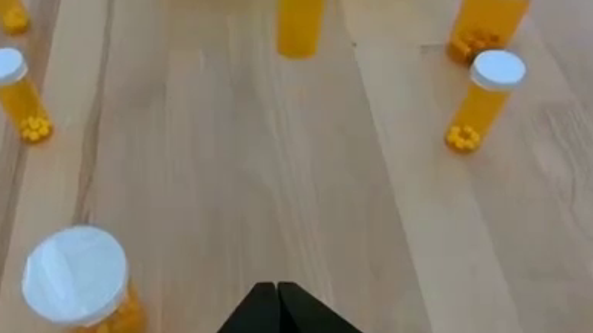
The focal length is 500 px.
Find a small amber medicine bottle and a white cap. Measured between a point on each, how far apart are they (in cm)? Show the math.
Small amber medicine bottle: at (3, 69), depth ≈ 28.9 cm
White cap: at (75, 275), depth ≈ 20.9 cm
Offset in the image plane ≈ 13.0 cm
Depth offset = 28.9 - 20.9 = 8.0 cm
Total distance = √(offset in the image plane² + depth offset²) = √(13.0² + 8.0²) = 15.3 cm
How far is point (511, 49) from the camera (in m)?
0.361
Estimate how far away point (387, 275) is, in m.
0.272
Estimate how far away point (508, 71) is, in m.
0.265
